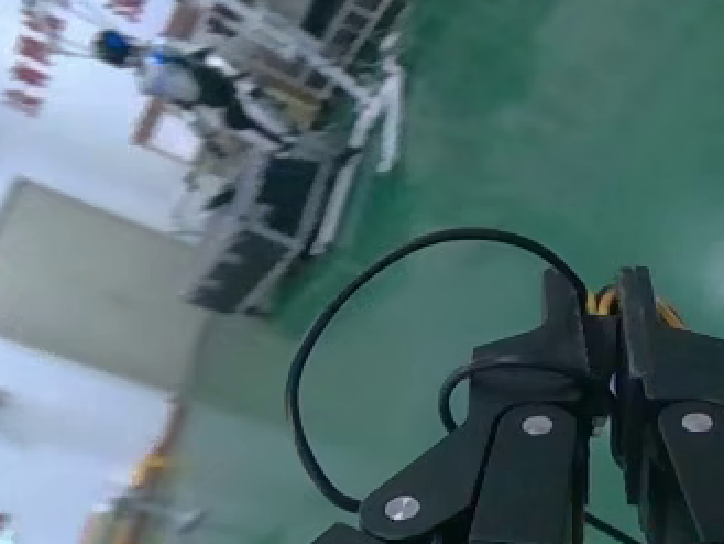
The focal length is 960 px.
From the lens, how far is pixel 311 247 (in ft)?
19.16

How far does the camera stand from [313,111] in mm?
6451

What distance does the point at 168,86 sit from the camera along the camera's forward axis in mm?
5181

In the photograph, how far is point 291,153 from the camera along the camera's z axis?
566.0cm
